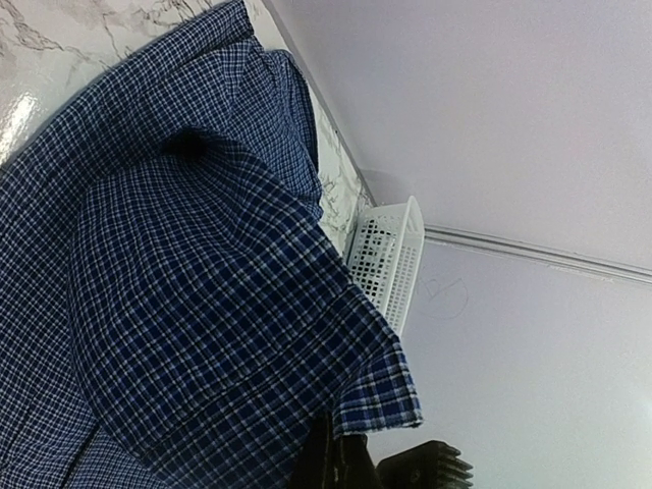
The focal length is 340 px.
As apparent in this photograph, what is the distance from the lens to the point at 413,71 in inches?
15.12

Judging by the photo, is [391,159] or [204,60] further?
[391,159]

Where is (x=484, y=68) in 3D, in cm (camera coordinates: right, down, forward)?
(17.8, -21.4, 33.7)

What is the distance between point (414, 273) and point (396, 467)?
2.242 ft

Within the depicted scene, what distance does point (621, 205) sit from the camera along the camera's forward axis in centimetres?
45.6

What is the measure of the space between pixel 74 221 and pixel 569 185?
64.7cm

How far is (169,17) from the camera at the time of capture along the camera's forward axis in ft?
0.69

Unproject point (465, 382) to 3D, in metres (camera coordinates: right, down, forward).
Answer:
(0.311, 0.308, 0.727)

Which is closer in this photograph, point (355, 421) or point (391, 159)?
point (355, 421)

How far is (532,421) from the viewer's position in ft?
2.10

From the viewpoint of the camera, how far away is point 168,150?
0.23m

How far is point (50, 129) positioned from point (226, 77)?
0.15 meters

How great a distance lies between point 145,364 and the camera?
0.339ft

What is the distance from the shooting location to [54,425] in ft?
0.53

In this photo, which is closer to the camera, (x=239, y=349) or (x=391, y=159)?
(x=239, y=349)

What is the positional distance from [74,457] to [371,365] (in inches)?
10.06

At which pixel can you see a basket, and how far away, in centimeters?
(392, 255), 60.7 centimeters

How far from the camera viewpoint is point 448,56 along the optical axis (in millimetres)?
339

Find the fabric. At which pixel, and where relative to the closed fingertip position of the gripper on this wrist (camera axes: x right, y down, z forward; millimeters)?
(204,306), offset (-45, -34, 19)
